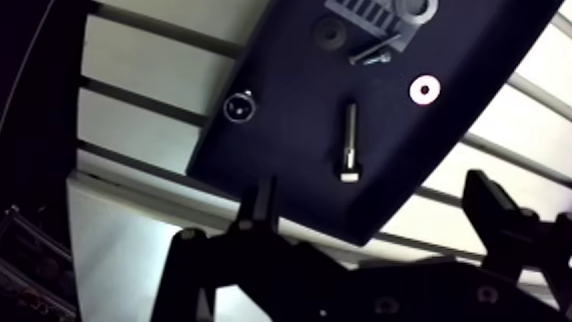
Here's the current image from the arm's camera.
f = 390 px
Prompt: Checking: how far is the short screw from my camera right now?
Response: 19.7 cm

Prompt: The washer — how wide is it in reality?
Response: 1.9 cm

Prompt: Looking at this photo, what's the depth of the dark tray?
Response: 21.6 cm

